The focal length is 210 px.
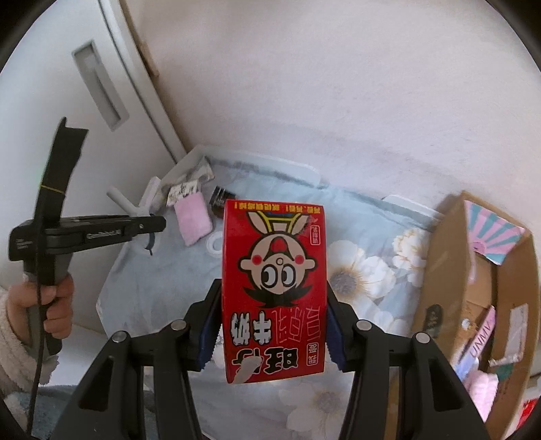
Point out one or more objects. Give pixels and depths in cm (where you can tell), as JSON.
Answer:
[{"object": "open cardboard box", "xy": [481, 306]}, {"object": "patterned small box", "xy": [183, 193], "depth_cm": 35.9}, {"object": "red milk carton", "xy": [275, 289], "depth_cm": 9.1}, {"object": "white ring", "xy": [215, 244]}, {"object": "black jar", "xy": [220, 200]}]

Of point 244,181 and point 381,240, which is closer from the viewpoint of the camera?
point 381,240

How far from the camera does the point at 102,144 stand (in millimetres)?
271

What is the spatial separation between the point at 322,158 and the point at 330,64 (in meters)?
0.134

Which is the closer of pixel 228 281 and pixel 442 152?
pixel 228 281

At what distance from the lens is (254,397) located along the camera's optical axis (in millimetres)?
203

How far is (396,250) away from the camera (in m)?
0.259

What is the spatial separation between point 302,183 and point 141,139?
0.322 meters

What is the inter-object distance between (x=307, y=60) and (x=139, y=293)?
41.7 centimetres

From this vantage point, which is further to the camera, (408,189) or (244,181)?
(244,181)

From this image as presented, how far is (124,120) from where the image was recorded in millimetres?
290

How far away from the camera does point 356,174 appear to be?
0.265 m

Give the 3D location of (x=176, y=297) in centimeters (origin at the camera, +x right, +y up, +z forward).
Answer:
(-14.4, -11.7, 28.5)

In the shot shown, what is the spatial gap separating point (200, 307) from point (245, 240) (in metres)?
0.037

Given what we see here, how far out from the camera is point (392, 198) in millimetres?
256

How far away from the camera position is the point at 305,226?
0.328 feet

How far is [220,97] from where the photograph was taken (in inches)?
10.82

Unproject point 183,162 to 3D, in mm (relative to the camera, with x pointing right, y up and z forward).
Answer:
(-186, 124, 412)
